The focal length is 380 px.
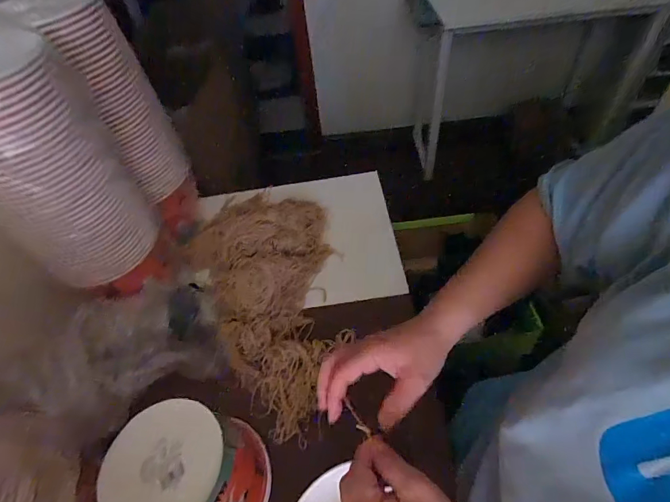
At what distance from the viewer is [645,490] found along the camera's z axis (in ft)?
0.645

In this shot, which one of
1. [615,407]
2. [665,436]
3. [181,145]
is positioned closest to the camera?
[665,436]

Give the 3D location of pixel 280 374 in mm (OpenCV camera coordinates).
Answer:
(-81, 184, 560)

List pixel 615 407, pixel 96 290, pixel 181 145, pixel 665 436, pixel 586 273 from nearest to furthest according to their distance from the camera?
pixel 665 436 → pixel 615 407 → pixel 586 273 → pixel 96 290 → pixel 181 145

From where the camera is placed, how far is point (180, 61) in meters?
0.690

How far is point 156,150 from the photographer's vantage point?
656 mm

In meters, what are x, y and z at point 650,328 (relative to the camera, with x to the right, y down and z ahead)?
(0.180, 0.044, 0.215)

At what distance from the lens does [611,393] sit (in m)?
0.218

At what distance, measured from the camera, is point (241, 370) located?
58.2cm

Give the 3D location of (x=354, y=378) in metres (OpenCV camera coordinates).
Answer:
(0.019, 0.120, 0.355)

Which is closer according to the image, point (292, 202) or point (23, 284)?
point (23, 284)

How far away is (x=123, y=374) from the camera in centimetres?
52.2

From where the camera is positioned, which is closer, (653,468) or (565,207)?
(653,468)

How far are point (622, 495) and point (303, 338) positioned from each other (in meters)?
0.472

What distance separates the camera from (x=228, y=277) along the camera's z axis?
26.37 inches

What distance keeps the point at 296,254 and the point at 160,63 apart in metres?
0.424

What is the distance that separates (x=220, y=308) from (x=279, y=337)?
0.119 m

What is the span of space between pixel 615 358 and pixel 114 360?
0.567 meters

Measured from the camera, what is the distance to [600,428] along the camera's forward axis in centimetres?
22.2

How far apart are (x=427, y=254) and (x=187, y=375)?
2.013ft

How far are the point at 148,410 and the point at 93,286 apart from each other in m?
0.231

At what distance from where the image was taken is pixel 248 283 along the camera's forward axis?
0.654m
